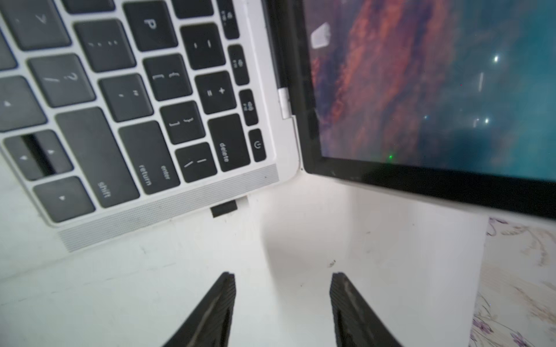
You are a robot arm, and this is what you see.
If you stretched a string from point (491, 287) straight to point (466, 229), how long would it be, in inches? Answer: About 5.7 inches.
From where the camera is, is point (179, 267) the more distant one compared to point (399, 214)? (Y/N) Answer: N.
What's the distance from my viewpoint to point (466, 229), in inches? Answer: About 8.5 inches.
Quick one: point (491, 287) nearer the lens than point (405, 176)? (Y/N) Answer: N.
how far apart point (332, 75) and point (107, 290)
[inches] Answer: About 6.2 inches.
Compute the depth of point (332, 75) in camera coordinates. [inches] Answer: About 3.5 inches.
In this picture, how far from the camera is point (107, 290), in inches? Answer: About 4.2 inches.
